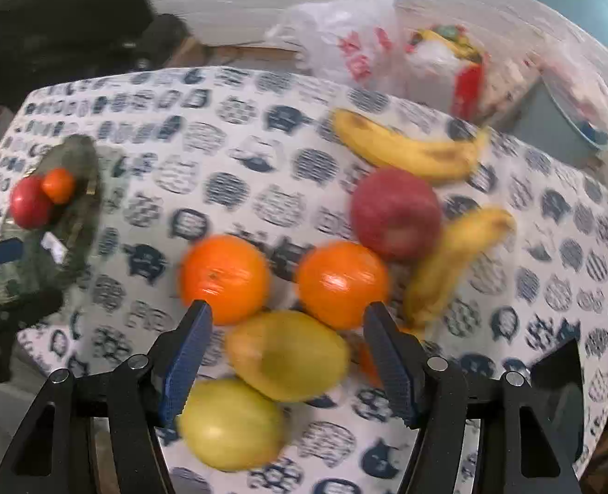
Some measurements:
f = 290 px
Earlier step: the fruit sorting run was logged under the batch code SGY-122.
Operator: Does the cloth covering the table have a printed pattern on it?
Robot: Yes, it does.
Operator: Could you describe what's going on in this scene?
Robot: A gripper with two dark jaws is reaching over a table covered in a white cloth with dark, cartoonish prints. Several pieces of fruit lie on the cloth, including bananas, orange-coloured round fruit and a red one, and a greenish dish at the left holds a couple more. Plastic bags and a bin-like container sit beyond the table's far edge.
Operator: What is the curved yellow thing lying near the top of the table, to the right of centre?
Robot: It is a banana with some brown marks on it.
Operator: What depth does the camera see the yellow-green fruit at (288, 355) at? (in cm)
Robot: around 16.7 cm
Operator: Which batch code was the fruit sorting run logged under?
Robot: The run was logged under batch code SGY-122.
